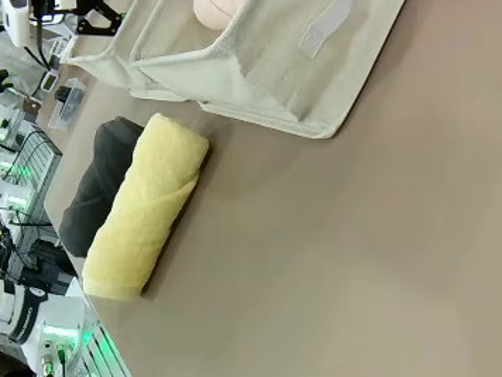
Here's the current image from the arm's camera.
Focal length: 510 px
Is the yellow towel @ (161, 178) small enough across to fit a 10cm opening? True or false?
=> true
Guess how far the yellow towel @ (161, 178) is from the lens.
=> approx. 554mm
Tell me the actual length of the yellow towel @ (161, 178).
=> approx. 211mm
